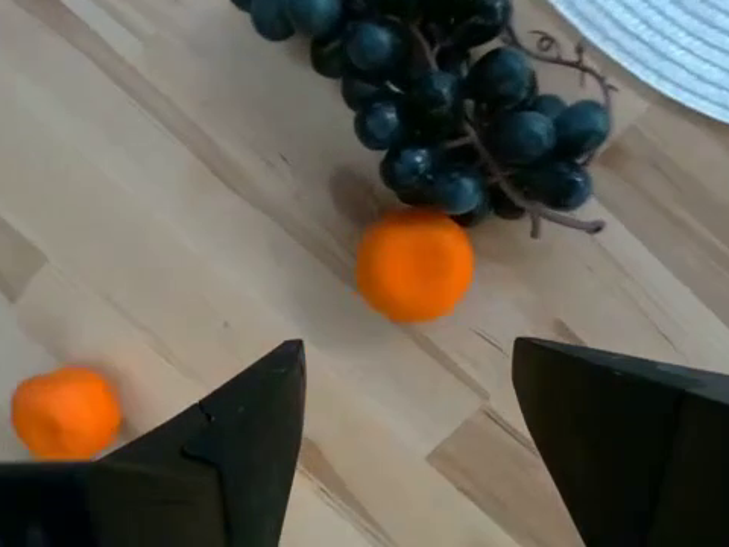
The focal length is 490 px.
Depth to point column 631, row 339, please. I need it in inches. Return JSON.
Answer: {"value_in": 7.5}
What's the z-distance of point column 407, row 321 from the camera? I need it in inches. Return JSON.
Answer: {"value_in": 7.1}
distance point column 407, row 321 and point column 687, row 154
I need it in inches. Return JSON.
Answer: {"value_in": 4.7}
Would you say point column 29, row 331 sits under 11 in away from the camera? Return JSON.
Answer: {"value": true}
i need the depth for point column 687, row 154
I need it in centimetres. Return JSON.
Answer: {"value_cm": 17.7}
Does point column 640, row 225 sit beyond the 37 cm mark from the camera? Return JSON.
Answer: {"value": false}
